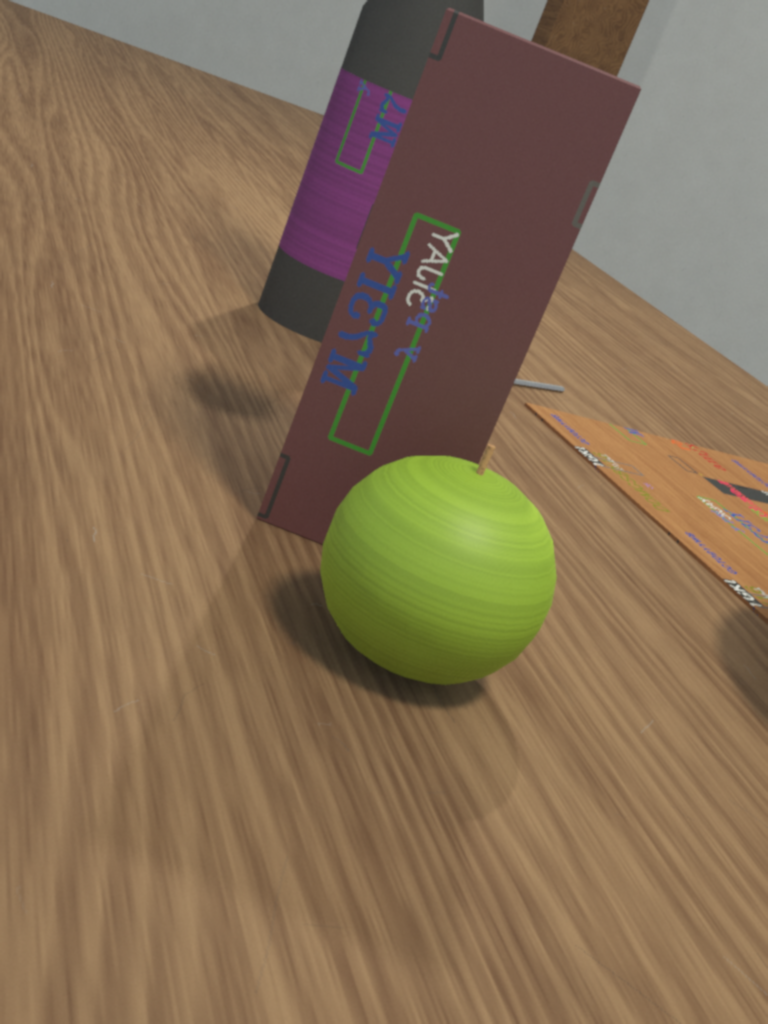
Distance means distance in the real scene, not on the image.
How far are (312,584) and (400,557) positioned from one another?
8.3 cm

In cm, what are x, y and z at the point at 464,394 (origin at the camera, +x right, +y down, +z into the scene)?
(3.0, -4.4, 48.2)

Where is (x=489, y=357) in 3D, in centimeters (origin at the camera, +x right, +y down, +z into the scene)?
(3.9, -5.7, 47.6)

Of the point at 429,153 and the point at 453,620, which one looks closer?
the point at 453,620

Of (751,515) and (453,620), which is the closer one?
(453,620)

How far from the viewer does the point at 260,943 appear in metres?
0.292

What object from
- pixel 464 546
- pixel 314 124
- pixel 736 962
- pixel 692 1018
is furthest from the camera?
pixel 314 124

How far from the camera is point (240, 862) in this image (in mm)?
315

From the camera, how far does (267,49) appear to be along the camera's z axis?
399.6cm

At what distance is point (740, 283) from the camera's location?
10.584 feet

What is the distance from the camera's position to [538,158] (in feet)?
1.480

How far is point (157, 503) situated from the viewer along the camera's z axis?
0.486 m

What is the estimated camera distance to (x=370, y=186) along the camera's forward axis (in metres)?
0.750

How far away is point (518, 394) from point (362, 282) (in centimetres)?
39.3

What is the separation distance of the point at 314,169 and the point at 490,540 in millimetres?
428

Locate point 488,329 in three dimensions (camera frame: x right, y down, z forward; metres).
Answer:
(0.038, -0.066, 0.473)

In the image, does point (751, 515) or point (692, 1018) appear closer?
point (692, 1018)

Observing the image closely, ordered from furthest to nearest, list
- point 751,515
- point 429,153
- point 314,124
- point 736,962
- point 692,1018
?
point 314,124 > point 751,515 > point 429,153 > point 736,962 > point 692,1018

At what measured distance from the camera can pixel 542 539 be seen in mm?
415

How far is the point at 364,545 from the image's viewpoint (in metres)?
0.403

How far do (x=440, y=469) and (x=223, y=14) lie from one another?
4.015 meters

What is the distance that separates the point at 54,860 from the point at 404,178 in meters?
0.269

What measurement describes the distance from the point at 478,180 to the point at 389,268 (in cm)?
4.4
